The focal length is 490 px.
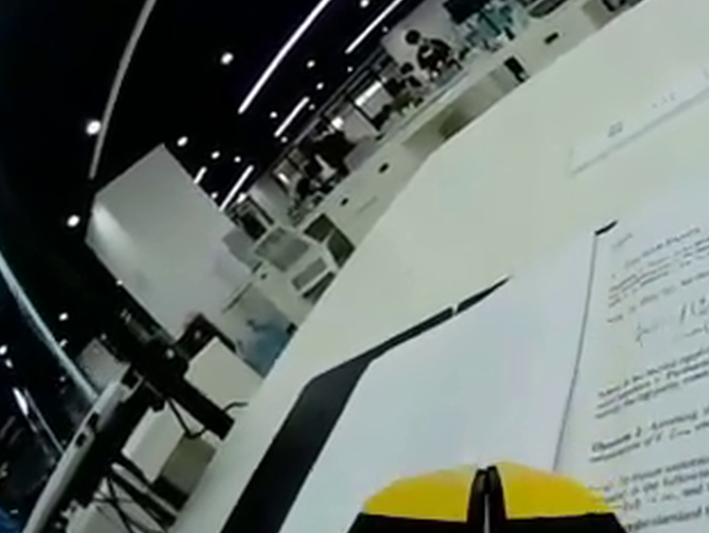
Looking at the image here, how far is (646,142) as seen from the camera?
0.247 meters

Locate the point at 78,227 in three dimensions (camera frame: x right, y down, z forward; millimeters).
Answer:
(-3089, -399, 4714)

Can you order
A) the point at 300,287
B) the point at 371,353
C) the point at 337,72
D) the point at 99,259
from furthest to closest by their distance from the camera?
the point at 337,72, the point at 99,259, the point at 300,287, the point at 371,353

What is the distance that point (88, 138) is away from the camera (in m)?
3.897

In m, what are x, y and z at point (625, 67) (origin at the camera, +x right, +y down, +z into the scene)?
(0.266, -0.208, 0.407)

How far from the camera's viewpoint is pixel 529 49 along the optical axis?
1.973 metres

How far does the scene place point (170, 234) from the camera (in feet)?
14.957

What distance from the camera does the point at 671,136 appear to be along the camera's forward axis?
0.227m

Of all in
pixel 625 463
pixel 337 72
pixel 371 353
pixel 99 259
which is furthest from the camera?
pixel 337 72

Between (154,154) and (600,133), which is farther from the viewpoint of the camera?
(154,154)

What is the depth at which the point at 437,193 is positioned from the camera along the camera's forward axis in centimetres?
62.5

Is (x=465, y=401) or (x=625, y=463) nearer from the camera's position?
(x=625, y=463)

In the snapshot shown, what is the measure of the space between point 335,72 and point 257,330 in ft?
11.010

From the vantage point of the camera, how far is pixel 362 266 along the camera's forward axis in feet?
2.140

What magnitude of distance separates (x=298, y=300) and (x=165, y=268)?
5.553 ft

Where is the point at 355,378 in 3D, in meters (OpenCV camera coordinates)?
(-0.001, 0.079, 0.340)

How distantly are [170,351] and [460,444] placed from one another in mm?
506

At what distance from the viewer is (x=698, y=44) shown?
0.967ft

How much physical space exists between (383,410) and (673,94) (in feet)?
0.930

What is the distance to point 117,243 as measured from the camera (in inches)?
175.90

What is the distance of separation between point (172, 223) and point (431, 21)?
12.715 ft

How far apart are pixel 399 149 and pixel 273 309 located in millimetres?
2123

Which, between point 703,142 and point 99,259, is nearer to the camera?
point 703,142
